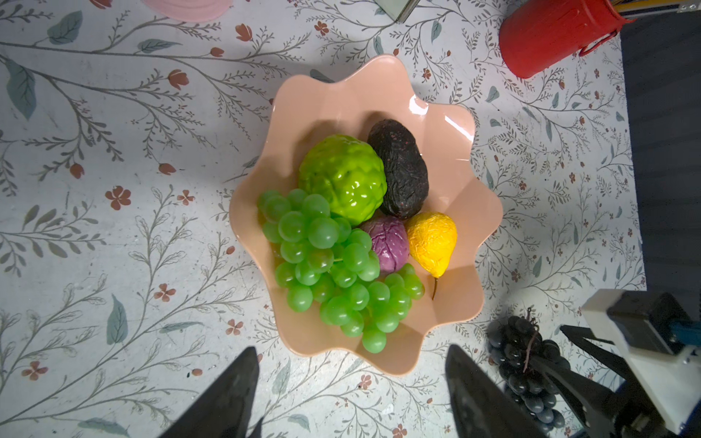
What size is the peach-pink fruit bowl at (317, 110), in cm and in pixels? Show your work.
Physical size ≈ 23.9 cm
Edges: (323, 82), (415, 365)
Apparent size = √((415 − 323)² + (365 − 82)²) = 298 px
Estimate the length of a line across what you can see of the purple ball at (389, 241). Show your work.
Physical size ≈ 4.6 cm
Edges: (378, 218), (401, 267)
Apparent size = √((401 − 378)² + (267 − 218)²) = 54 px
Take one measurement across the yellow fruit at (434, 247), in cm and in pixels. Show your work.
Physical size ≈ 6.3 cm
Edges: (428, 212), (439, 276)
Apparent size = √((439 − 428)² + (276 − 212)²) = 65 px
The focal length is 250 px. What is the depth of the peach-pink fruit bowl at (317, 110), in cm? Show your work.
Distance from the camera = focal length × physical size / apparent size = 250 × 23.9 / 298 = 20.1 cm
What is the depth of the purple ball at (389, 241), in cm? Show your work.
Distance from the camera = focal length × physical size / apparent size = 250 × 4.6 / 54 = 21.3 cm
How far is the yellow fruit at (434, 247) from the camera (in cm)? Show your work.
Distance from the camera = focal length × physical size / apparent size = 250 × 6.3 / 65 = 24.2 cm
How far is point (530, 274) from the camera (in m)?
0.370
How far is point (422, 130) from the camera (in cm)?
26.1
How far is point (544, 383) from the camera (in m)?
0.286
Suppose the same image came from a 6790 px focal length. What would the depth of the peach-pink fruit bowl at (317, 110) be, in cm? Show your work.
Distance from the camera = focal length × physical size / apparent size = 6790 × 23.9 / 298 = 544.6 cm
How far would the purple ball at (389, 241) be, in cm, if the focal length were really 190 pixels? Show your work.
Distance from the camera = focal length × physical size / apparent size = 190 × 4.6 / 54 = 16.2 cm
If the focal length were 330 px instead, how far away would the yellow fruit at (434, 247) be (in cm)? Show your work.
Distance from the camera = focal length × physical size / apparent size = 330 × 6.3 / 65 = 32.0 cm
